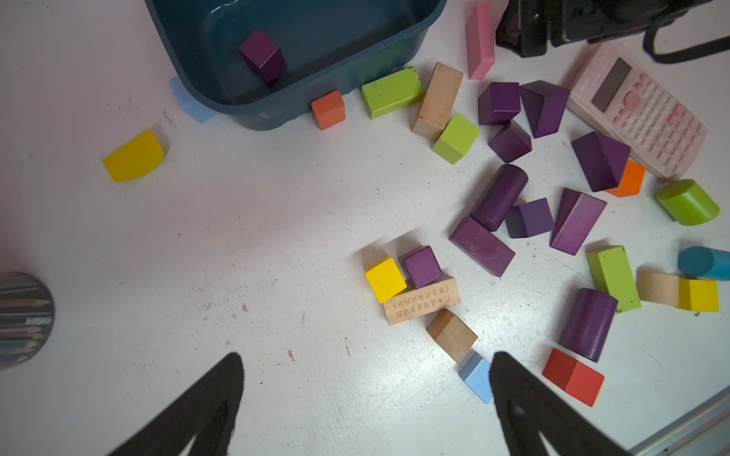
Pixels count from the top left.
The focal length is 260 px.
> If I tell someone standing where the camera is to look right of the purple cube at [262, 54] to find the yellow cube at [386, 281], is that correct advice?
yes
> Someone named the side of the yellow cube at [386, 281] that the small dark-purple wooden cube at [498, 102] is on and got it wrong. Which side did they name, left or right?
left
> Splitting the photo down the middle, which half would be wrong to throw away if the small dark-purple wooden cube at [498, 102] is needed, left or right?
right
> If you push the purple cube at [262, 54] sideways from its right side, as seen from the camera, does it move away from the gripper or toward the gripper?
away from the gripper
